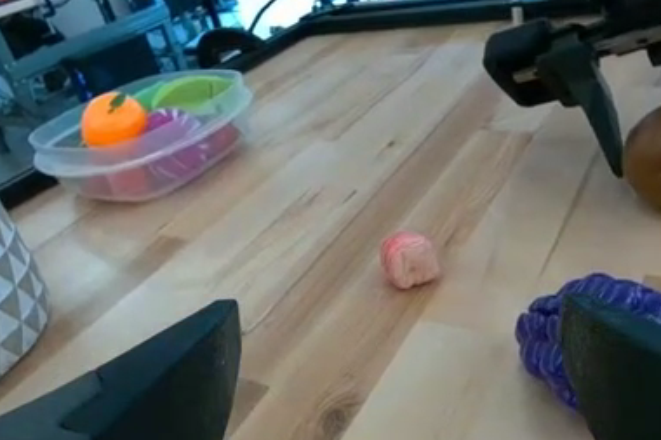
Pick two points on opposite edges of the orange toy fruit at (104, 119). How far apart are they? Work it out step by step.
Physical size ≈ 4.9 cm
Endpoints: (82, 119), (145, 119)
Size in the image = 145 - 82 = 63 px
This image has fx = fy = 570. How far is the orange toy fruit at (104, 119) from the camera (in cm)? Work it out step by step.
Depth = focal length * physical size / size in the image = 570 * 4.9 / 63 = 44.3 cm
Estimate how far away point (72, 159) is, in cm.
41.7
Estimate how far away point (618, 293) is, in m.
0.18
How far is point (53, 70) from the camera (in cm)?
324.8
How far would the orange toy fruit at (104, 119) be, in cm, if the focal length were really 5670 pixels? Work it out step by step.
Depth = focal length * physical size / size in the image = 5670 * 4.9 / 63 = 441.0 cm
